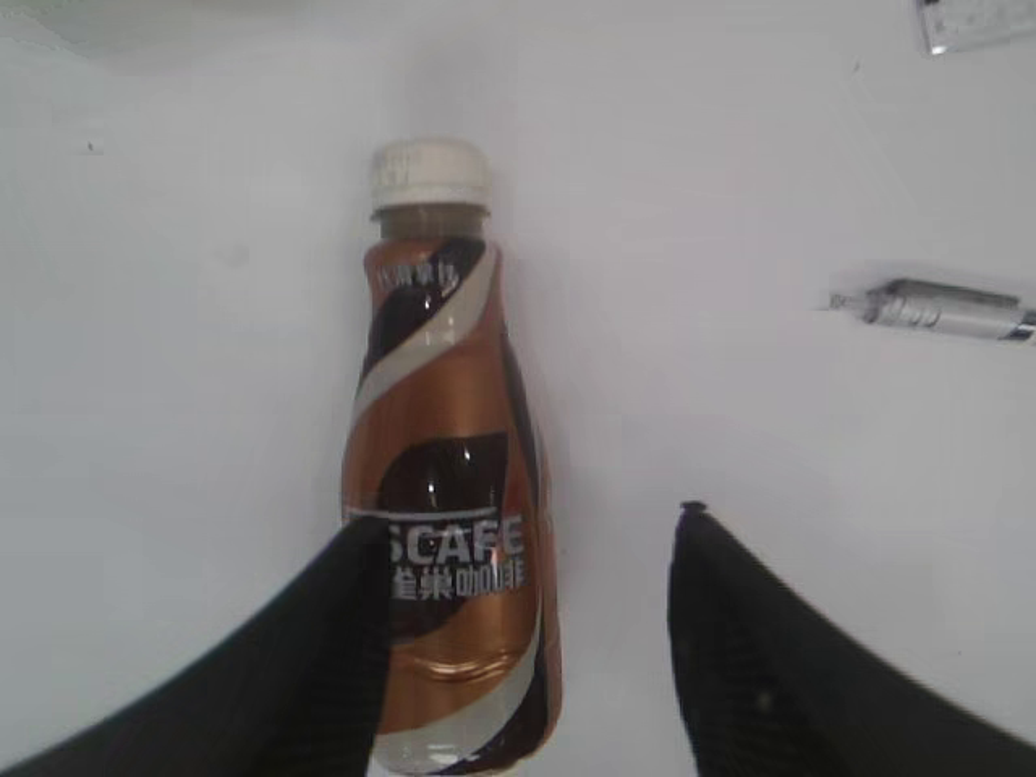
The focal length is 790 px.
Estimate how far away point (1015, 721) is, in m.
0.266
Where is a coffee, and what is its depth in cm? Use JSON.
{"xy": [450, 504], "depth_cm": 19.5}
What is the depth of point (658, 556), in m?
0.256
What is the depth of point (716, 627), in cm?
9.5
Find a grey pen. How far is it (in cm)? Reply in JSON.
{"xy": [939, 313], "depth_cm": 24.6}
